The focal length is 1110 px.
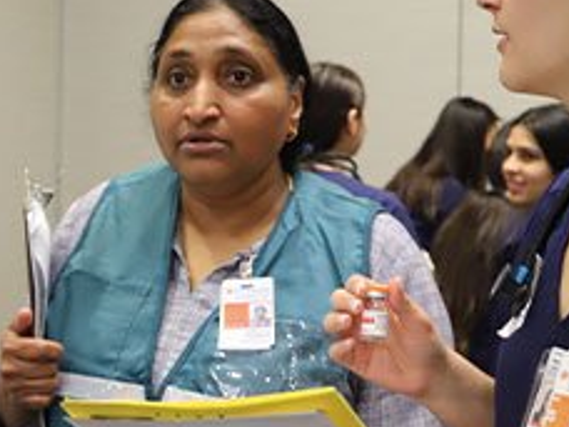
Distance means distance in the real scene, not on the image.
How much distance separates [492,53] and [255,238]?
292cm

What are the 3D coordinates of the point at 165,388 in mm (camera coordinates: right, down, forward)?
(-150, 220, 1399)

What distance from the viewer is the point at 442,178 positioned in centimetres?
362

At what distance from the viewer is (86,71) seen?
523 centimetres

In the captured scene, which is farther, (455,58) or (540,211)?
(455,58)

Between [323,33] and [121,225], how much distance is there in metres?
3.20

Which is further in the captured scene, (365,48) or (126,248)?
(365,48)

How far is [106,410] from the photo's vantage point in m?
1.04

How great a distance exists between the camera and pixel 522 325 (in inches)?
40.5

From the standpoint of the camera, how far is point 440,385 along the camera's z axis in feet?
3.71

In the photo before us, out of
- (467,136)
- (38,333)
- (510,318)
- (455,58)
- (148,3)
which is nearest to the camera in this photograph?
(510,318)

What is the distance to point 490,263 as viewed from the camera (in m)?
2.79

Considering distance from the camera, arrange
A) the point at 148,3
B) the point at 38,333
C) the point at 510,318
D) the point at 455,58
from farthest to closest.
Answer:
the point at 148,3
the point at 455,58
the point at 38,333
the point at 510,318

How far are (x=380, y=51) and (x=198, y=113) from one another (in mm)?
3103

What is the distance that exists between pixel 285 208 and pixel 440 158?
2.19 m

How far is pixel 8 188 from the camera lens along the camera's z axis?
195 inches

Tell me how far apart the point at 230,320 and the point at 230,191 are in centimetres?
20

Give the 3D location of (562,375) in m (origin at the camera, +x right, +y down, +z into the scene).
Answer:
(0.23, 0.14, 0.94)

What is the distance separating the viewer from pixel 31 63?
5092 millimetres

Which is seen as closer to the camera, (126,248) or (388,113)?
(126,248)

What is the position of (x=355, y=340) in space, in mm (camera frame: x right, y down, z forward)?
(69, 125, 1093)

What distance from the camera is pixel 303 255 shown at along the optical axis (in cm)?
145

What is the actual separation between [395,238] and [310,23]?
3.26 meters
